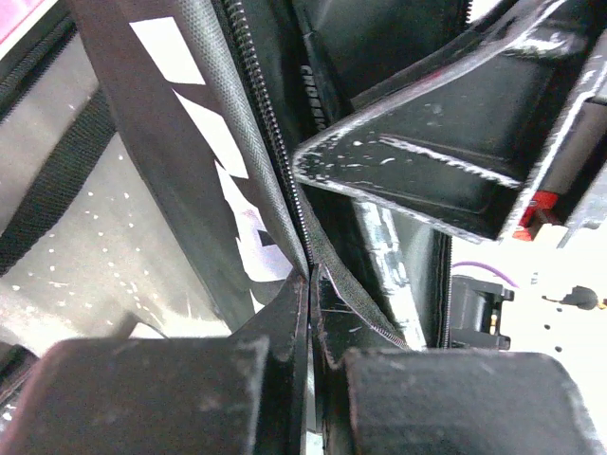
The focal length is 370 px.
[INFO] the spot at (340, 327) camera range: 8.6 centimeters
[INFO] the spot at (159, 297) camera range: 22.3 centimeters
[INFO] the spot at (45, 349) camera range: 17.4 centimeters
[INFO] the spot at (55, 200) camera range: 17.5 centimeters
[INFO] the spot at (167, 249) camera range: 22.7 centimeters
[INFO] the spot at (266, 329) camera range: 8.5 centimeters
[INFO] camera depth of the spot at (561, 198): 11.8 centimeters
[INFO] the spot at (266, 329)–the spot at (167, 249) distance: 16.2 centimeters
